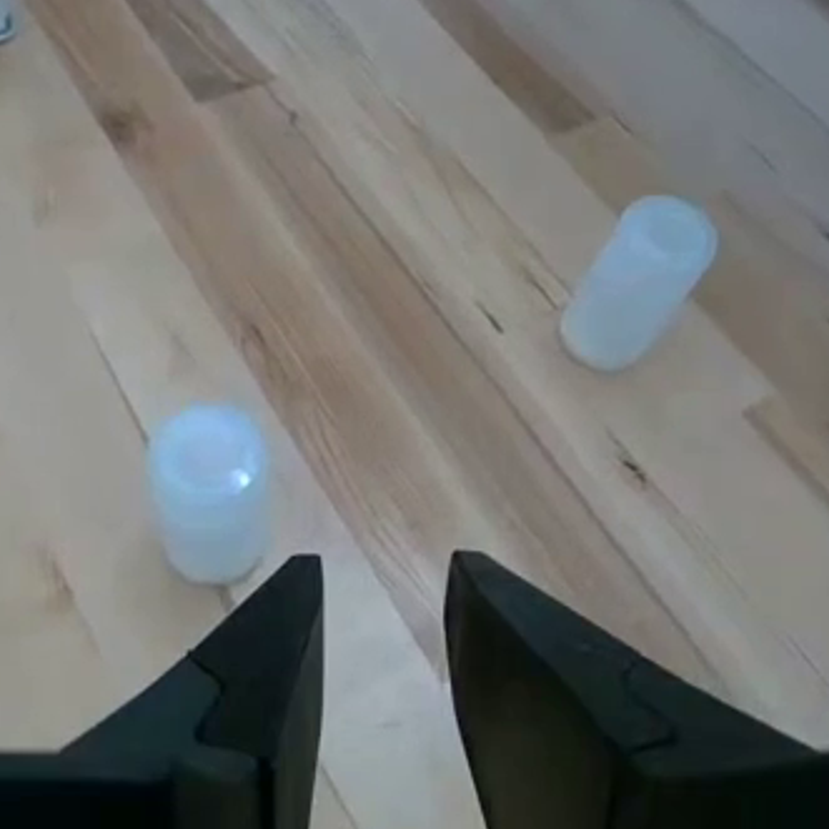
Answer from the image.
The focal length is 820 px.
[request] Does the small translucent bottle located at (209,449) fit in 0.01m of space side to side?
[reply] No.
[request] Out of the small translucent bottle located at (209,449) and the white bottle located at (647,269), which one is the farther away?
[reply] the white bottle
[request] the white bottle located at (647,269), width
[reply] The white bottle located at (647,269): about 0.033m.
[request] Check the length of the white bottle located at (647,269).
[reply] It comes to about 0.066m.
